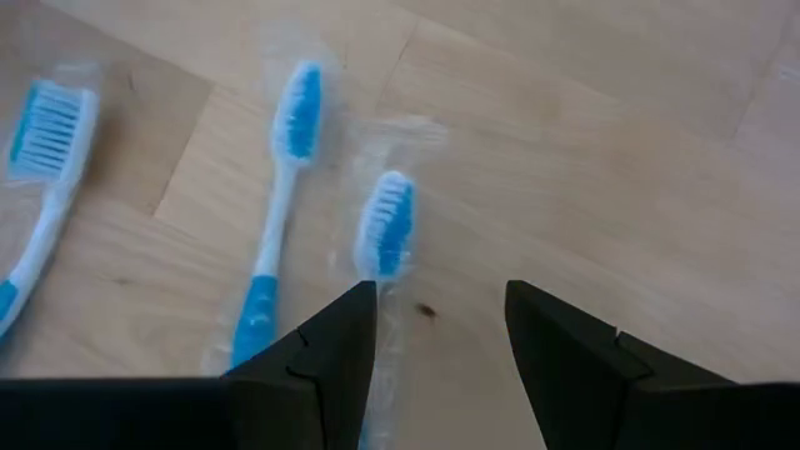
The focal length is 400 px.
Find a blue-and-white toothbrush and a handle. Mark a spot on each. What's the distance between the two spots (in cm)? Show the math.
Blue-and-white toothbrush: pixel (384, 238), depth ≈ 12.0 cm
Handle: pixel (254, 335), depth ≈ 12.0 cm
Difference in the image plane ≈ 4.9 cm
Depth difference = 12.0 - 12.0 = 0.0 cm
Distance = √(difference in the image plane² + depth difference²) = √(4.9² + 0.0²) = 4.9 cm
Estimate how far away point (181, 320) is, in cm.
12.7
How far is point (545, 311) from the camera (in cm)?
8.3
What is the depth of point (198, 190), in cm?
12.8
